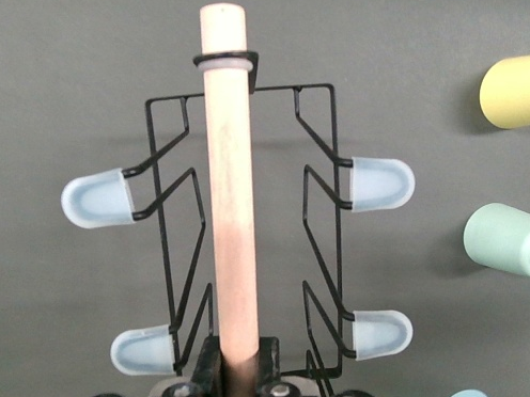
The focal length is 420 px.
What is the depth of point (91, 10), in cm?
37.9
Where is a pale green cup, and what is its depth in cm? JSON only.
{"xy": [508, 239], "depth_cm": 41.1}
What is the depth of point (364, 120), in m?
0.44
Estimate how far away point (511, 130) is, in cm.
46.7
